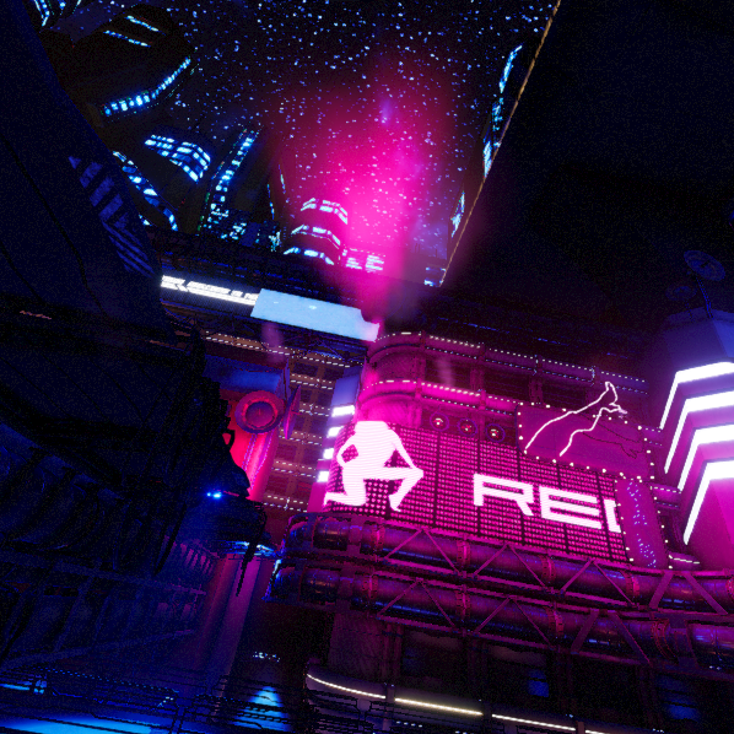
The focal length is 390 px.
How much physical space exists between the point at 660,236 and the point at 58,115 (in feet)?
183

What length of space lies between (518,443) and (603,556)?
8230mm

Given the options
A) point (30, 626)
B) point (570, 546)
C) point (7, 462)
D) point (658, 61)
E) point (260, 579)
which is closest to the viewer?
point (7, 462)

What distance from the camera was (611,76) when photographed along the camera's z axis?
4089cm

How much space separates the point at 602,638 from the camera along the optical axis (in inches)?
799

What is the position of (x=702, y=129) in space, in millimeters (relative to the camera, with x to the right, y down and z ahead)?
(38167, -27027, 43593)

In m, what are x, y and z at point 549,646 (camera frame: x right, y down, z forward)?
(9.22, 14.08, 20.01)

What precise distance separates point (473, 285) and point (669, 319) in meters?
37.8

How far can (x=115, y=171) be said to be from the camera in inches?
129

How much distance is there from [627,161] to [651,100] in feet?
22.5

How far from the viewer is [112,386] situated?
714cm

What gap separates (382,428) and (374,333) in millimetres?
15401

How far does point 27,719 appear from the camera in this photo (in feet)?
37.1

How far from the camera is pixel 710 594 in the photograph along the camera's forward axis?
68.5ft

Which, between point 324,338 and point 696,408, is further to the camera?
point 324,338

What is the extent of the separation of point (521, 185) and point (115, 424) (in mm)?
57984

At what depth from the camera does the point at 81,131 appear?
2.99m

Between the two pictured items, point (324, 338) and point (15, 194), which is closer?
point (15, 194)

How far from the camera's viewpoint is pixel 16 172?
11.4ft

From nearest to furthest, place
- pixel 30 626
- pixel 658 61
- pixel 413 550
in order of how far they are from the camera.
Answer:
pixel 30 626, pixel 413 550, pixel 658 61

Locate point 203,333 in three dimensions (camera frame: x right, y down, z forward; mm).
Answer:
(-25856, -5413, 62346)

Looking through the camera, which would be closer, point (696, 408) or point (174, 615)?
point (174, 615)

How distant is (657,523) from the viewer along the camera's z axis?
26130 millimetres
